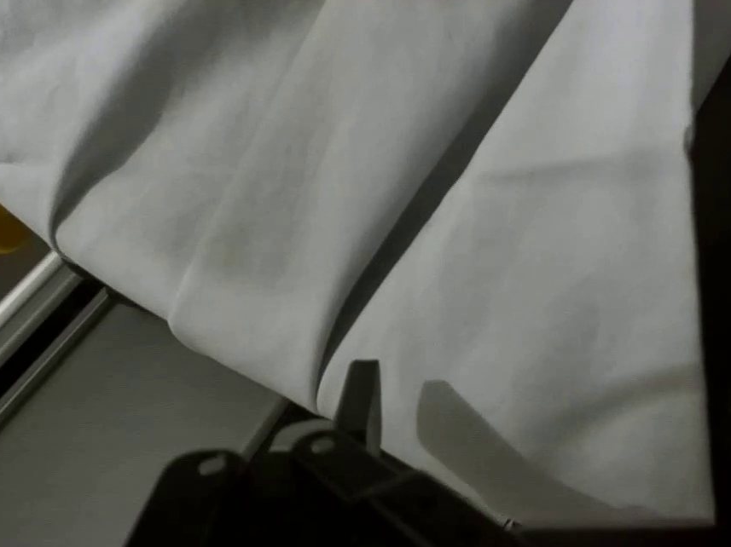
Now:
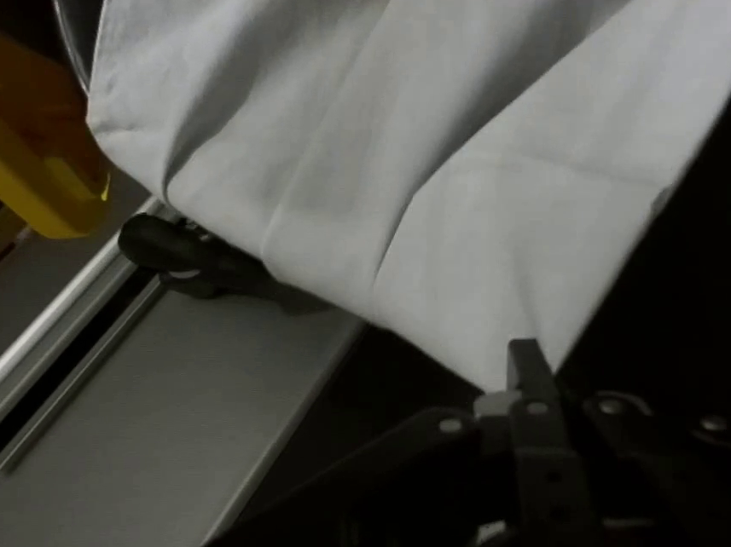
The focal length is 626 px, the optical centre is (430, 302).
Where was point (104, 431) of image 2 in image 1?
[45, 456]
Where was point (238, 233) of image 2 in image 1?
[143, 293]
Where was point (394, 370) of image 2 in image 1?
hidden
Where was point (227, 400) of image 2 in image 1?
[179, 422]
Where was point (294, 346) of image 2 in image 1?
hidden
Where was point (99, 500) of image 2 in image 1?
[37, 534]
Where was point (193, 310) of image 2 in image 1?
[145, 323]
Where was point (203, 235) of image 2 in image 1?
hidden
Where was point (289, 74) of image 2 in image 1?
[210, 94]
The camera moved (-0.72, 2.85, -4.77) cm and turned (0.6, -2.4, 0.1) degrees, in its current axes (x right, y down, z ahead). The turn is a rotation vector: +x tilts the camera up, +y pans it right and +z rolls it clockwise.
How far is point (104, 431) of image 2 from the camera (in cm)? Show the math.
Match in image 1: (45, 456)
Lens distortion: small
Without the rotation = (45, 456) rotated by (-0.6, 2.4, -0.1) degrees = (80, 460)
Disparity in y = 460 - 431 = 29 px
Pixels from centre = 460 - 302 = 158 px
Depth = (focal length × move down - pixels from centre × move ahead) / disparity = (626 × 2.85 - 158 × (-4.77)) / 29 = (1784.1 - (-753.66)) / 29 = 2537.76 / 29 = 87.5 cm
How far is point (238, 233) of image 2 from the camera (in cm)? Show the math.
Match in image 1: (143, 293)
Lens distortion: small
Without the rotation = (143, 293) rotated by (-0.6, 2.4, -0.1) degrees = (174, 300)
Disparity in y = 300 - 233 = 67 px
Pixels from centre = 300 - 302 = -2 px
Depth = (focal length × move down - pixels from centre × move ahead) / disparity = (626 × 2.85 - (-2) × (-4.77)) / 67 = (1784.1 - 9.54) / 67 = 1774.56 / 67 = 26.5 cm
